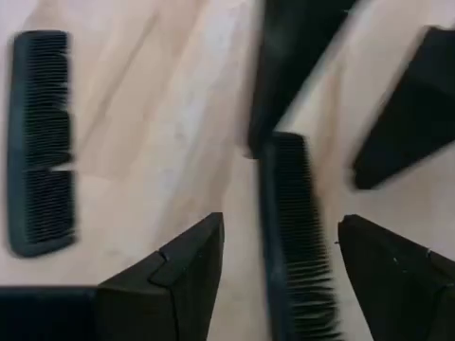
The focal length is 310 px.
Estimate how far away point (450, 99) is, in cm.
10.7
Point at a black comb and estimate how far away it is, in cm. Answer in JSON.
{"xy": [39, 185], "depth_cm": 14.1}
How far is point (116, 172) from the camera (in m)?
0.146
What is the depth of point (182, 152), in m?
0.153
